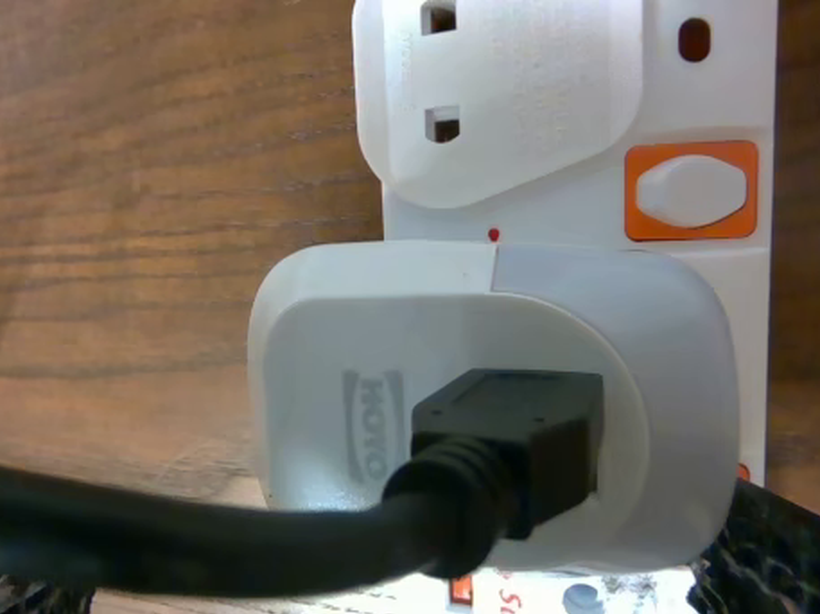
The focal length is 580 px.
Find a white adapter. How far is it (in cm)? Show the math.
Position in the image: (567, 115)
Edge pixels: (269, 275), (766, 288)
Span in the image = √((766 − 269)² + (288 − 275)²) = 497 px
True span ≈ 8.1 cm
Distance = focal length × true span / span in the image = 580 × 8.1 / 497 = 9.5 cm
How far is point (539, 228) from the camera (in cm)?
10.0
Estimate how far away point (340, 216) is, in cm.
14.2
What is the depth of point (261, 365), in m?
0.087
